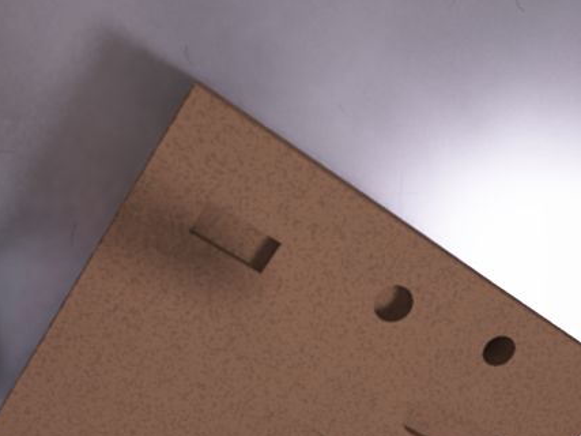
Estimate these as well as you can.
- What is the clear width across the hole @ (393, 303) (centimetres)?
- 1.2 centimetres
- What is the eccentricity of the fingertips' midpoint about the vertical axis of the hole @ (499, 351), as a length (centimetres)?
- 7.1 centimetres
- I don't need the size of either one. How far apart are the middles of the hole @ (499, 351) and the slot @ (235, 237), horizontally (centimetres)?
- 9.0 centimetres
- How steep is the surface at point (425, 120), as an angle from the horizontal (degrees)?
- 0°
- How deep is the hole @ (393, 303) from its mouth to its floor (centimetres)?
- 0.5 centimetres
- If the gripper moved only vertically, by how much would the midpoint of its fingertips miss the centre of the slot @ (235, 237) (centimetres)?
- 4.0 centimetres
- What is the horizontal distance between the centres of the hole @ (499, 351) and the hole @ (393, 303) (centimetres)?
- 4.0 centimetres
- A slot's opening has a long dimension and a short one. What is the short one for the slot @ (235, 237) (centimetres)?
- 1.0 centimetres
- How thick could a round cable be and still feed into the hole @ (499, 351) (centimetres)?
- 1.1 centimetres
